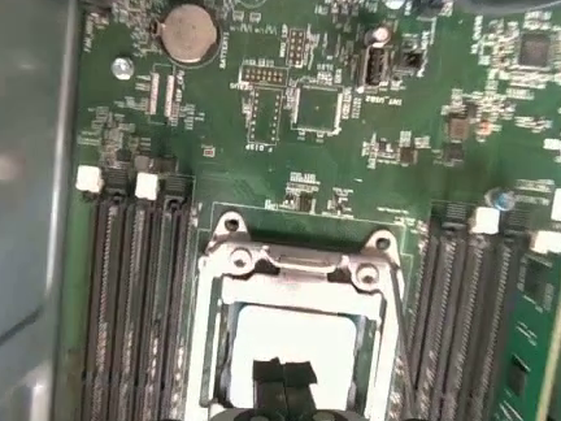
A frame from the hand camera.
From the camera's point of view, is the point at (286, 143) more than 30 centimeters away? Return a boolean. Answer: false
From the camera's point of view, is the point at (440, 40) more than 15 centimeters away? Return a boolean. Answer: true
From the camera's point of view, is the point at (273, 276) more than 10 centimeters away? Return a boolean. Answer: true
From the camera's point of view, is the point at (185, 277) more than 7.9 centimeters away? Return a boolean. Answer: true
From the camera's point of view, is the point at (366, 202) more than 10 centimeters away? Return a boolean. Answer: true
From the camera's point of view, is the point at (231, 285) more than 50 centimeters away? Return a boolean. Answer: false
